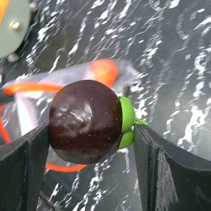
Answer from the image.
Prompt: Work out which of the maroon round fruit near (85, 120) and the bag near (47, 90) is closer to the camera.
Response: The maroon round fruit.

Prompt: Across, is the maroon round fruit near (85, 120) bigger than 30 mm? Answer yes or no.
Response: Yes.

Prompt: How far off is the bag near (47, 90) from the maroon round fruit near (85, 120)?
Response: 133 mm.

